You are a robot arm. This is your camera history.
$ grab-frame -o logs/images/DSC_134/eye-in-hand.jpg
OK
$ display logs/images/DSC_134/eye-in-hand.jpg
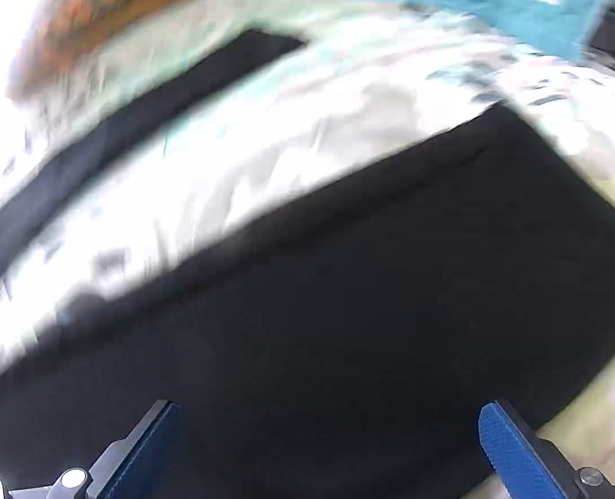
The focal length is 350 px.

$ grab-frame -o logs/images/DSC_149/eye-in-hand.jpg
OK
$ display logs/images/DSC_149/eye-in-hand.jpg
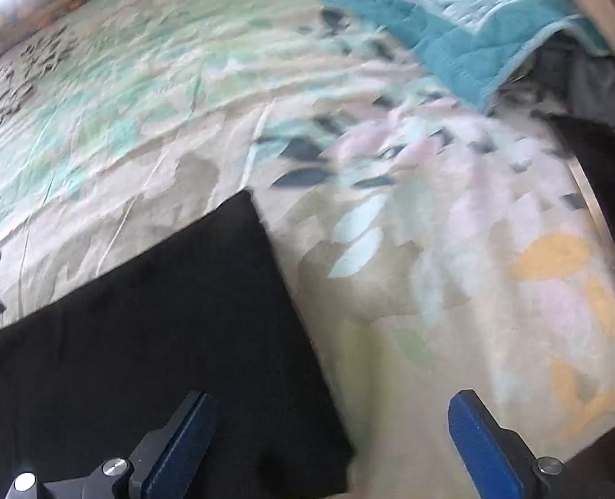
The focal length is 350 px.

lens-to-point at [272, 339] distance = 14.6 cm
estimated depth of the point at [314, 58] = 27.2 cm
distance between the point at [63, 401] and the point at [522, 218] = 28.4 cm
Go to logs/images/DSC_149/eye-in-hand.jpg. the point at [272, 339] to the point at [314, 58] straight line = 24.2 cm
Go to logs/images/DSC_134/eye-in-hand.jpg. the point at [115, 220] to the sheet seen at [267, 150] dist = 11.1 cm
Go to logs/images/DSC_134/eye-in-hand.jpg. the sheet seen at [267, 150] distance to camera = 20.4 cm
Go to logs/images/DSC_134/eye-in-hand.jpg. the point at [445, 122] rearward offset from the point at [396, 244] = 4.4 cm
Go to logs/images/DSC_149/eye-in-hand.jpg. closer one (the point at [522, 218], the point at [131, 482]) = The point at [131, 482]
